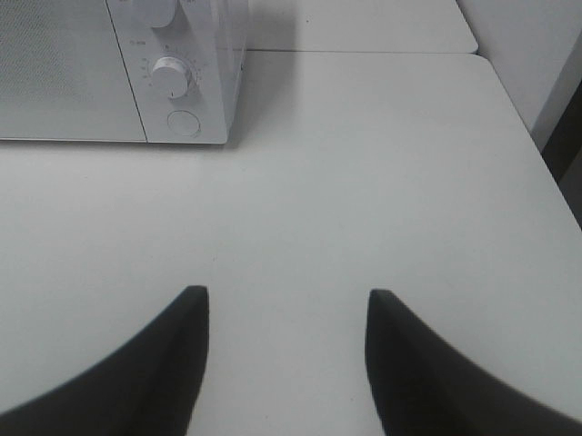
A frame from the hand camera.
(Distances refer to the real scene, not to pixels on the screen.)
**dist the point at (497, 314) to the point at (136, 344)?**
368 millimeters.

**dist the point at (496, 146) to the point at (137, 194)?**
405 millimeters.

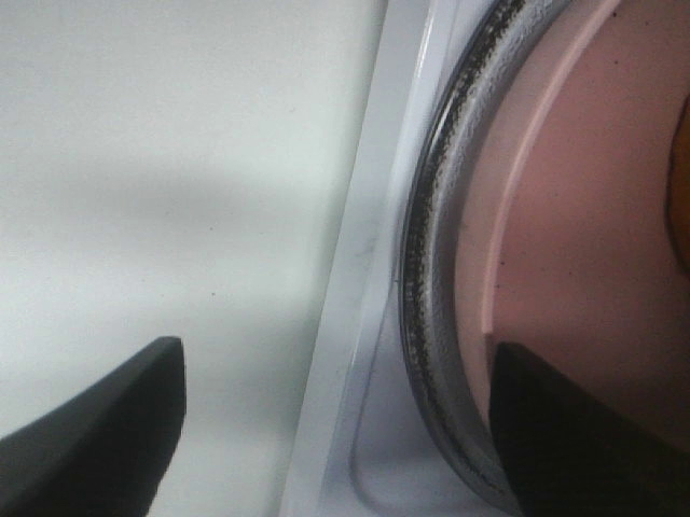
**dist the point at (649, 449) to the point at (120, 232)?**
157 millimeters.

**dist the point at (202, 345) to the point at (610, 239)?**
145 millimeters.

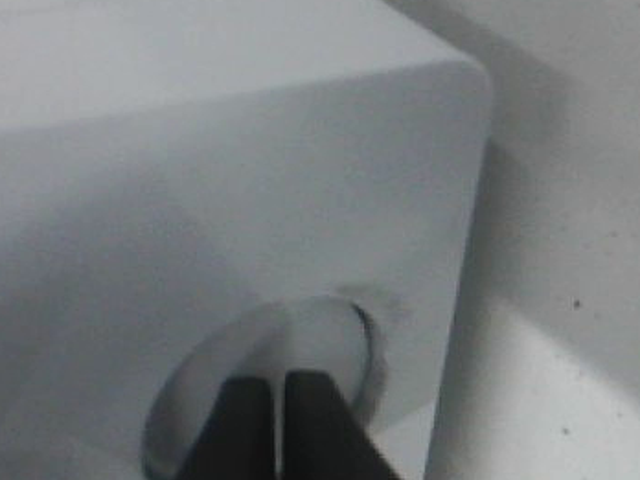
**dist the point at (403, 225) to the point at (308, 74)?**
26 millimeters.

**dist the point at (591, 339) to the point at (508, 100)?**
37 millimeters.

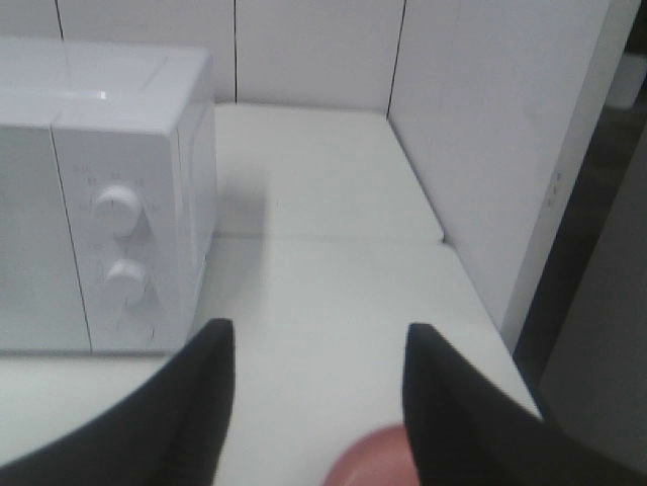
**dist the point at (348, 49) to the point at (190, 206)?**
702 millimeters.

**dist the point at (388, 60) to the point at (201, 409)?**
1106 millimeters.

